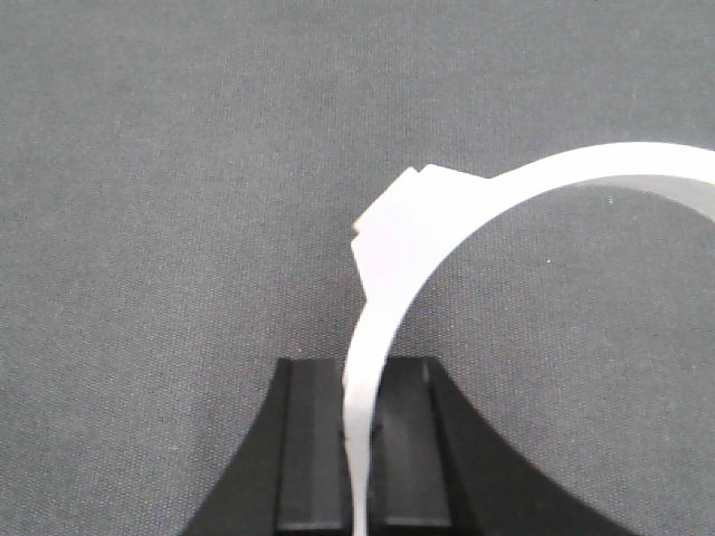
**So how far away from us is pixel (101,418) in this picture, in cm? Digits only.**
28.7

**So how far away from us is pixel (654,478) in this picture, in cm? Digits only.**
26.6

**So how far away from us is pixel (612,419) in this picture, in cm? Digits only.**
27.8

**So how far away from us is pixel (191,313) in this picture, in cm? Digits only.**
30.8

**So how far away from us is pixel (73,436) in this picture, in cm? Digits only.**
28.4

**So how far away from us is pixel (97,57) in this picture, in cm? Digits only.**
38.3

